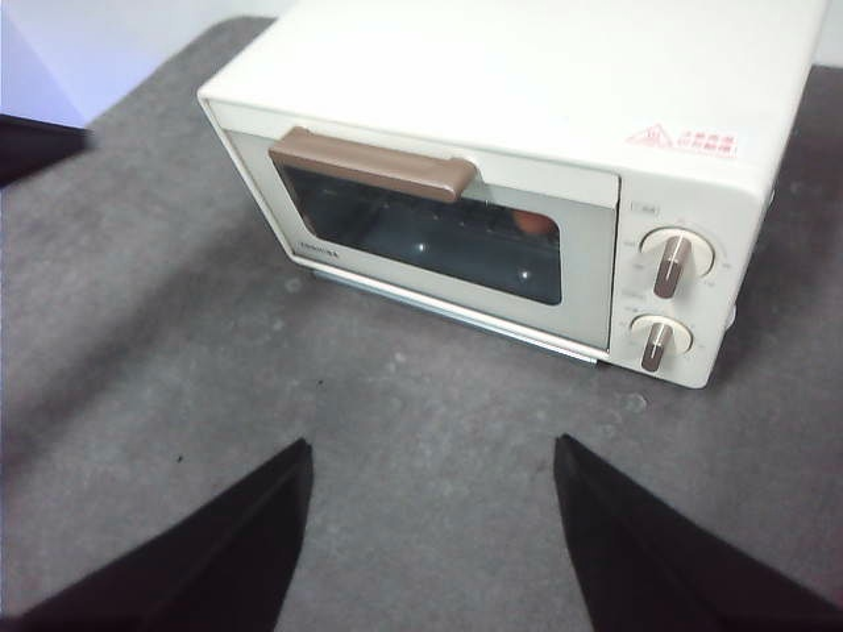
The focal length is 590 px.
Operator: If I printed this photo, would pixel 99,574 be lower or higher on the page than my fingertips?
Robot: lower
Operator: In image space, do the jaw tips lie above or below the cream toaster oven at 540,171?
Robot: below
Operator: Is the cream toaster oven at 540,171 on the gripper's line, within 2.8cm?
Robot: nope
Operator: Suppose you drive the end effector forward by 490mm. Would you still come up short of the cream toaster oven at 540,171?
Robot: nope
